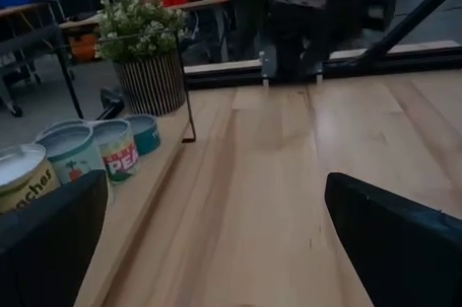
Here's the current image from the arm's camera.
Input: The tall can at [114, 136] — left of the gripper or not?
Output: Yep.
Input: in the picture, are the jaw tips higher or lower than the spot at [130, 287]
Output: Higher.
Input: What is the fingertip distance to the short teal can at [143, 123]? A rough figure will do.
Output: 36 centimetres.
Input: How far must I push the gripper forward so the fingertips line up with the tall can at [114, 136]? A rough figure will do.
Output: 27 centimetres.
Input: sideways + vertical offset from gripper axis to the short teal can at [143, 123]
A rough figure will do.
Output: 8 centimetres left, 9 centimetres down.
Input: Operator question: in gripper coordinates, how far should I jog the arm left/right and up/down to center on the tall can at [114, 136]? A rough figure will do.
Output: 11 centimetres left, 8 centimetres down.
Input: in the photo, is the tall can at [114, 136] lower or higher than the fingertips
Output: Higher.
